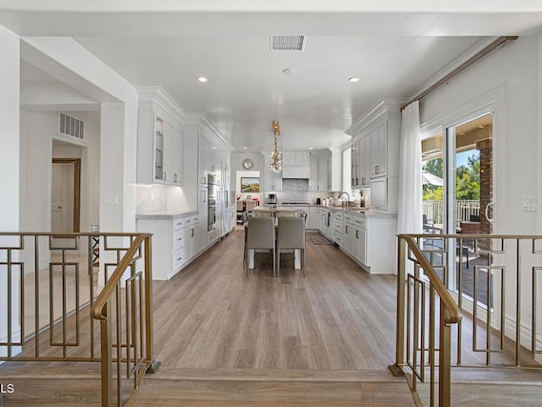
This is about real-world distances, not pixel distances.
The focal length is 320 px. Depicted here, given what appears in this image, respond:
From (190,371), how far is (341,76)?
3521mm

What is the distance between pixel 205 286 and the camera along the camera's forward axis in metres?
4.18

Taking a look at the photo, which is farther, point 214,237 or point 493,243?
point 214,237

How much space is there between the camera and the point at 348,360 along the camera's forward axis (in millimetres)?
2290

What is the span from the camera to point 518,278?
2096 millimetres

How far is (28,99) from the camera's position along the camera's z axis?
13.2 feet

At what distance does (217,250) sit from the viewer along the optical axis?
22.7 ft

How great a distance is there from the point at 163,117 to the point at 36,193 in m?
2.28

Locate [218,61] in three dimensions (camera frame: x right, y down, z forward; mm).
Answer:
(-581, -1579, 3579)

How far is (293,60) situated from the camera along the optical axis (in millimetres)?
3506

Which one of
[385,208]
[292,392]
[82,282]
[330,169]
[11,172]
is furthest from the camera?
[330,169]

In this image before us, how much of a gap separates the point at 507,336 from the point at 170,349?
2778 millimetres

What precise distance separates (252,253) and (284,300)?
5.65 ft

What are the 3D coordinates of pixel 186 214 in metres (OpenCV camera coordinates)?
(-1.35, 0.18, 5.15)

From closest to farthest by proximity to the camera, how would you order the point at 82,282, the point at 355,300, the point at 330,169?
the point at 355,300 < the point at 82,282 < the point at 330,169

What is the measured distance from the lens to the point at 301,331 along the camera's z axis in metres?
2.78

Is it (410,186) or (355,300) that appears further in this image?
(410,186)

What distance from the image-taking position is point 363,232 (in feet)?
16.6

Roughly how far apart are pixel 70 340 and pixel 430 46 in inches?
164

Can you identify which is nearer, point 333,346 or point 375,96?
point 333,346

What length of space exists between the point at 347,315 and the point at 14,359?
8.81 ft

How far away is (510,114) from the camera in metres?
2.70

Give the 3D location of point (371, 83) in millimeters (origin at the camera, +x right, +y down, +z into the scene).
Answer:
(1323, -1569, 4166)
